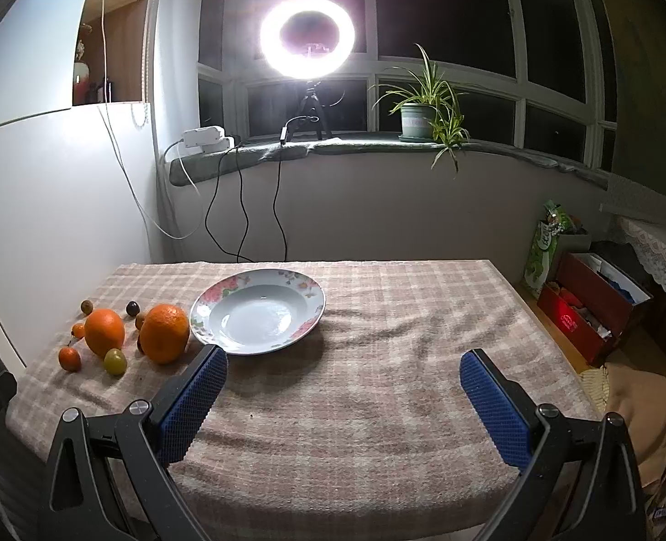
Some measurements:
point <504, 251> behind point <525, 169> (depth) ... 14 centimeters
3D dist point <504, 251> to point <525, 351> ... 63 centimeters
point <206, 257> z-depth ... 81 centimeters
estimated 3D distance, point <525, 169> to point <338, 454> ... 86 centimeters
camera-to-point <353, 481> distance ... 18 centimeters
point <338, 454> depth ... 20 centimeters
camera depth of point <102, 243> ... 49 centimeters
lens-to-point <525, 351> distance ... 27 centimeters
